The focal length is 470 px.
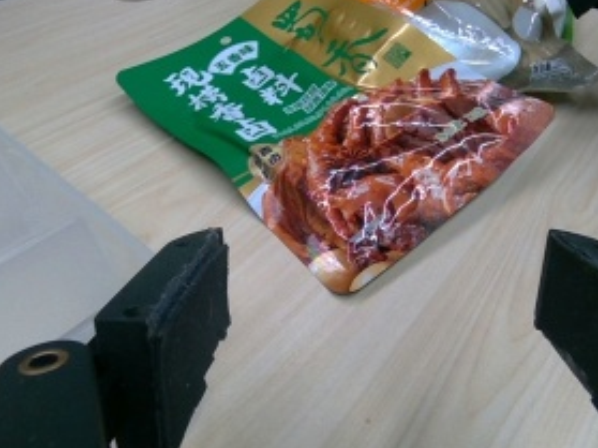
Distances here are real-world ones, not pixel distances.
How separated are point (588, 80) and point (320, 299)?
0.808 ft

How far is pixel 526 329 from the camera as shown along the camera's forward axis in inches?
7.44

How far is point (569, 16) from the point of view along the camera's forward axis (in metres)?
0.325

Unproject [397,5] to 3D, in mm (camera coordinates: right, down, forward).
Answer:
(70, -154, 324)

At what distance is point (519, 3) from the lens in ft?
1.047

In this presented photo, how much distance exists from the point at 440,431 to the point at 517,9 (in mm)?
294

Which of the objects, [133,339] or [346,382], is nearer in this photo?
[133,339]

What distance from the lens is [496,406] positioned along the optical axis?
0.551ft

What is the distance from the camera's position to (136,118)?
0.317 metres

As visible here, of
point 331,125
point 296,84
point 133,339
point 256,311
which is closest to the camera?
point 133,339

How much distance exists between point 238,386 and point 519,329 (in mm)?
119

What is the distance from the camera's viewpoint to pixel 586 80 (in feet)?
0.975

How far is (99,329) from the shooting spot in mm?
70

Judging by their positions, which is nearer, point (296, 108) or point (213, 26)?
point (296, 108)

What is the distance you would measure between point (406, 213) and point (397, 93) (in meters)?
0.088

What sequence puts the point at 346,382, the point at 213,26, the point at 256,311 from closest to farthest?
1. the point at 346,382
2. the point at 256,311
3. the point at 213,26

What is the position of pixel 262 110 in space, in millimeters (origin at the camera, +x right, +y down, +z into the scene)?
(-22, -70, 292)

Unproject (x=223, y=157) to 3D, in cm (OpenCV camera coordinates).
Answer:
(-4.1, -3.7, 26.4)

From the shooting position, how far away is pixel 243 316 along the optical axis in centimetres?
20.4

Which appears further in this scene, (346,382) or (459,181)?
(459,181)

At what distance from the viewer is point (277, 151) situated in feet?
0.846

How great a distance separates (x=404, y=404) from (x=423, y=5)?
0.273 metres

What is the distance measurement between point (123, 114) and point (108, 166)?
2.11 inches
